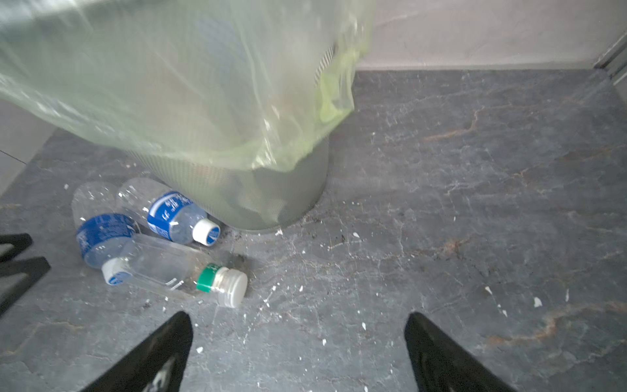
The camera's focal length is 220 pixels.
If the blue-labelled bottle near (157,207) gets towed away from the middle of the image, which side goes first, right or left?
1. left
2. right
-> 1.
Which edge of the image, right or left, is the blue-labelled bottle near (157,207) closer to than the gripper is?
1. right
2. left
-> 2.
